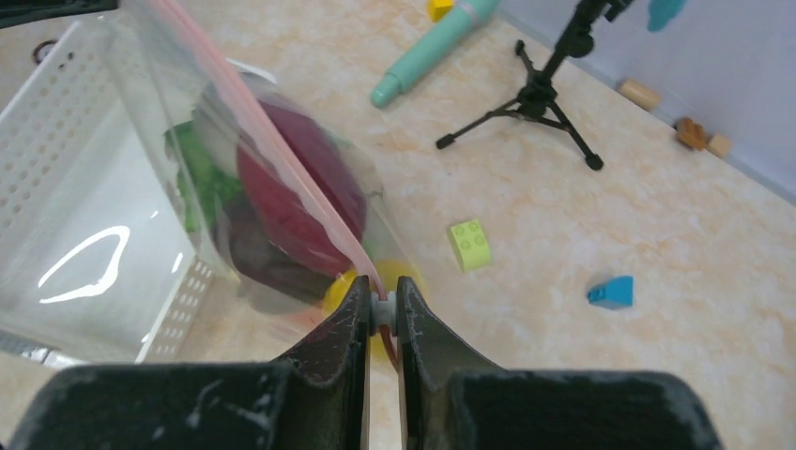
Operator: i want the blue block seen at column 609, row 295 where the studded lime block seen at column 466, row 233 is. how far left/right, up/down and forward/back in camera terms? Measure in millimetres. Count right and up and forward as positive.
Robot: [-143, 63, 18]
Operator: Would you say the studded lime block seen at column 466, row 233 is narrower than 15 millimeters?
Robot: no
